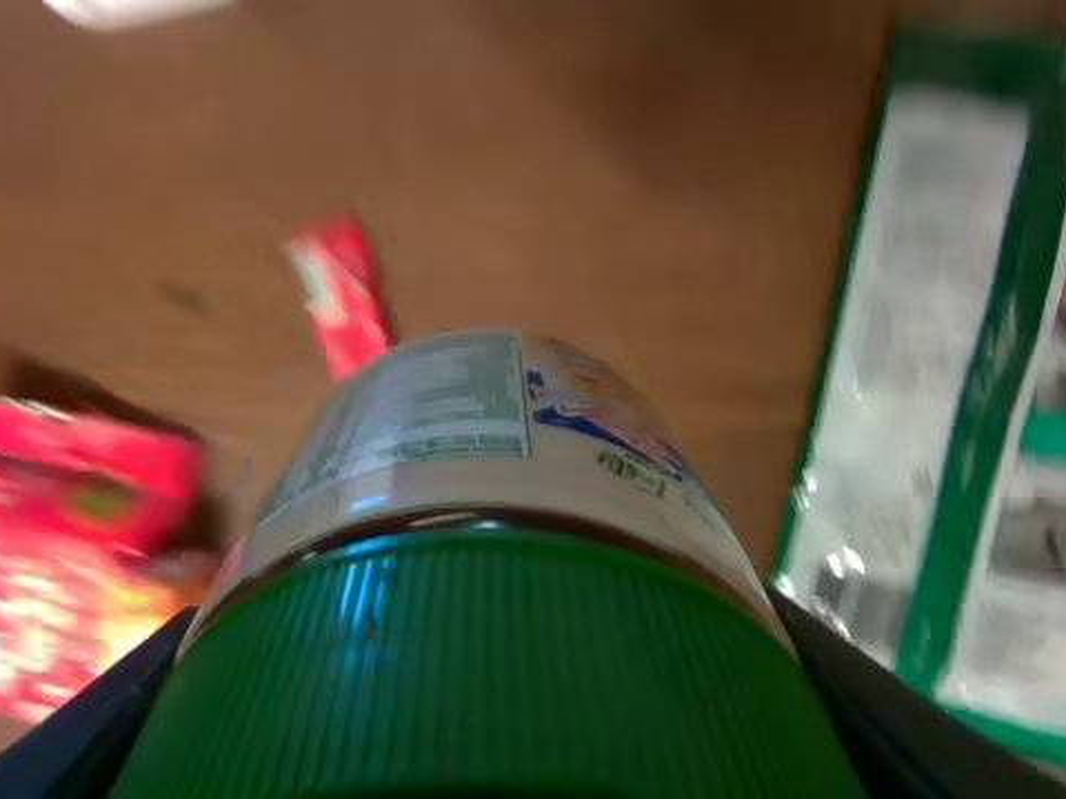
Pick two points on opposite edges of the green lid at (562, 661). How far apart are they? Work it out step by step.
True size ≈ 5.6 cm
Endpoints: (180, 661), (793, 661)
Apparent size = 793 - 180 = 613 px
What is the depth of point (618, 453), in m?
0.079
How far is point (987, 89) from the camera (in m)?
0.297
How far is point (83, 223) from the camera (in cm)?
34.7
